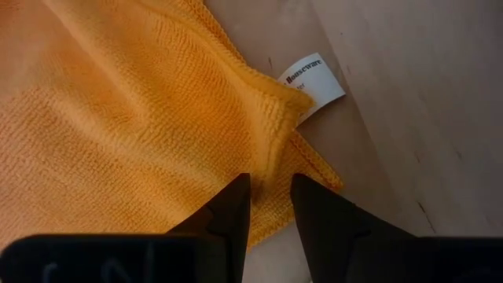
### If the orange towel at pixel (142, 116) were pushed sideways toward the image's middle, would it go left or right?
right

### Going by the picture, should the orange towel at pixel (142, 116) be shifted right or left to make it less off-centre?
right

